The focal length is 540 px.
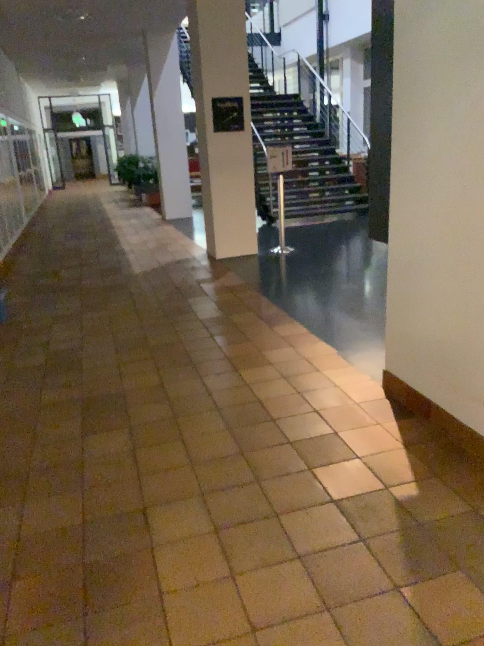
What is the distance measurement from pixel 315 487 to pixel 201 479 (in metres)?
0.51

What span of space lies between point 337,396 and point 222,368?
2.81 ft

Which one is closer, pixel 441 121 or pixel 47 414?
pixel 441 121

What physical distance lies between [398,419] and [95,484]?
1.57 m

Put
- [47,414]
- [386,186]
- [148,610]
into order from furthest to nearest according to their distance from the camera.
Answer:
[47,414]
[386,186]
[148,610]

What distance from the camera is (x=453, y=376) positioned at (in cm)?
257

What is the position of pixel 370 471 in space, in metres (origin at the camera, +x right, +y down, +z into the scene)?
(0.58, 0.70, 2.41)

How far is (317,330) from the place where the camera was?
4.25 m

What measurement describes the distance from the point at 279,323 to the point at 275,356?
2.36 ft

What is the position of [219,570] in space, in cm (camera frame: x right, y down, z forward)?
(-8, 90, 192)

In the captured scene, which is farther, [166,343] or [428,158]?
[166,343]

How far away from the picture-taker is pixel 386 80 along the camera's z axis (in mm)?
2812

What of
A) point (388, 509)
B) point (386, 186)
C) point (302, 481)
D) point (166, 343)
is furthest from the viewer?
point (166, 343)

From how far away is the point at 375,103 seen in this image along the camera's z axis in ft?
9.56

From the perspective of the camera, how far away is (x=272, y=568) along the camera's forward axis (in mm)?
1915

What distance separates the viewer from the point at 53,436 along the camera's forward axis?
2.92 meters

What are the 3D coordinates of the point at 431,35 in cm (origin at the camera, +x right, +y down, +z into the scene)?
(84, -124, 239)

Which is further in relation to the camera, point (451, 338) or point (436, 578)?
point (451, 338)

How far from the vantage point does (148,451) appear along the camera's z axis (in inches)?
106

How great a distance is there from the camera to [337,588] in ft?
5.93

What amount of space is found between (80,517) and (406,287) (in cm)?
195

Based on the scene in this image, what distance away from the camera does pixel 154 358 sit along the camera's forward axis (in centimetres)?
389

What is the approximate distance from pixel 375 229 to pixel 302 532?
1.76 meters
